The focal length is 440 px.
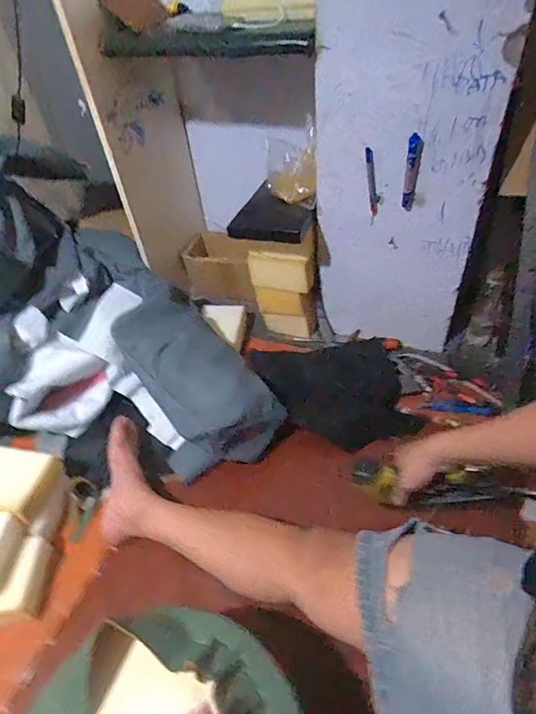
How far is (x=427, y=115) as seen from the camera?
715 millimetres

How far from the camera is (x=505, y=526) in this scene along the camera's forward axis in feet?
2.51

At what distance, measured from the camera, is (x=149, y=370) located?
0.93 m

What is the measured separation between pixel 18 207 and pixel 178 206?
444 mm

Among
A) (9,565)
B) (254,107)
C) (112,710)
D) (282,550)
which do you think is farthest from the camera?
(254,107)

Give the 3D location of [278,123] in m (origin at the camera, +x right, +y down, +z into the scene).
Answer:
(0.022, -0.509, 0.961)

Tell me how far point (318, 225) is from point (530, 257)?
444 millimetres

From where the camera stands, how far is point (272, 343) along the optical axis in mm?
1160

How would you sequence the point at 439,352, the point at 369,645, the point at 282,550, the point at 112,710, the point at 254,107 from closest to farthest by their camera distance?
the point at 112,710
the point at 369,645
the point at 282,550
the point at 254,107
the point at 439,352

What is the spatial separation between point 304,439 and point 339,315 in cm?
34.5

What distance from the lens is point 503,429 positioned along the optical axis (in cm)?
52.6

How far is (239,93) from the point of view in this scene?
927 mm

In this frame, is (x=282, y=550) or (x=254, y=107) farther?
(x=254, y=107)

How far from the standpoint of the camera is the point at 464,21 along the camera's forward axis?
57.7cm

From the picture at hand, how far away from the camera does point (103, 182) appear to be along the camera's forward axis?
1.24m

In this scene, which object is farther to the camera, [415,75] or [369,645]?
[415,75]

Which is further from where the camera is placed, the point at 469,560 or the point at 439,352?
the point at 439,352

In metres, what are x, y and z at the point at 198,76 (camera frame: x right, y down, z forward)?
(-0.152, -0.611, 0.959)

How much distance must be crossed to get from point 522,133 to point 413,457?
622 mm

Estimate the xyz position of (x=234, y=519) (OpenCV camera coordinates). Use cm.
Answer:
(-5.6, 27.3, 74.0)

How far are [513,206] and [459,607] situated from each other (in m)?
0.69

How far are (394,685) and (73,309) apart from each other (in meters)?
0.91

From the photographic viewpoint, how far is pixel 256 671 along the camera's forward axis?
1.697 ft
